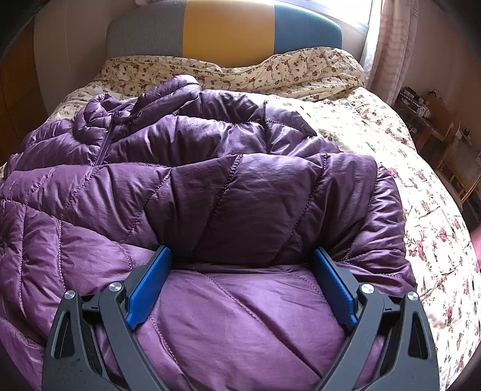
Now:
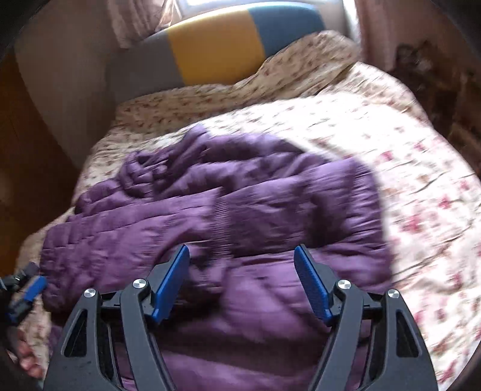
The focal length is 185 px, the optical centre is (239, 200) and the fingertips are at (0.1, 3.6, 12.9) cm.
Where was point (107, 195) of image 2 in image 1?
[54, 135]
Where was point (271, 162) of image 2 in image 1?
[274, 132]
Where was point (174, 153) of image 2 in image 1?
[148, 96]
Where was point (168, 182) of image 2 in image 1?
[128, 129]
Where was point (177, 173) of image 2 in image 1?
[144, 121]
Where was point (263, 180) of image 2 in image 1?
[262, 151]
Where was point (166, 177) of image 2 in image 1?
[128, 123]
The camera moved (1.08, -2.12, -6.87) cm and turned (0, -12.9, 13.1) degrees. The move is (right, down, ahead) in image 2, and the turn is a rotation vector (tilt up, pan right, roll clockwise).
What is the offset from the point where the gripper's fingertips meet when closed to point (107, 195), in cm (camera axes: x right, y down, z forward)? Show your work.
Match in image 1: (54, 135)
Lens distortion: too large to triangulate
Estimated depth ≈ 25.1 cm
Right of the camera ≈ -22.2 cm
Down from the camera ≈ -0.9 cm
From the fingertips = (right, down, depth) − fingertips = (-22.2, -0.9, 25.1) − (0.1, 3.6, 12.9) = (-22.3, -4.5, 12.2) cm
Is that point where the fingertips would close? no
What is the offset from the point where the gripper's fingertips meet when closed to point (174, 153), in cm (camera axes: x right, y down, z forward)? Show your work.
Match in image 1: (148, 96)
Lens distortion: too large to triangulate
Estimated depth ≈ 24.2 cm
Right of the camera ≈ -9.1 cm
Down from the camera ≈ -6.7 cm
From the fingertips = (right, down, depth) − fingertips = (-9.1, -6.7, 24.2) − (0.1, 3.6, 12.9) = (-9.2, -10.3, 11.3) cm
Is that point where the fingertips would close? no
